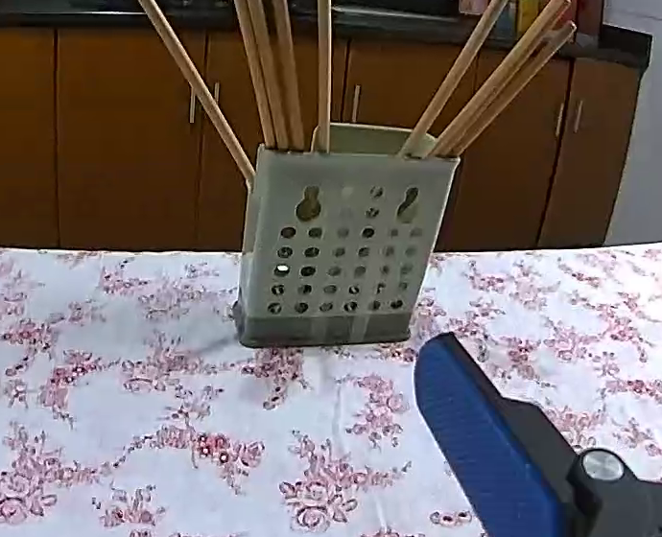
### Compare the depth of the pale green perforated utensil holder at pixel 342,247 and the floral tablecloth at pixel 97,473. Which is farther?
the pale green perforated utensil holder

### Figure out whether the point at 620,338 or the point at 106,446 is nearer the camera.
the point at 106,446

### The point at 192,327 is how far from the camera?
41.1 cm

### The point at 275,505 further away than the point at 626,262?
no

### which one is more distant the point at 133,416 or the point at 232,15
the point at 232,15

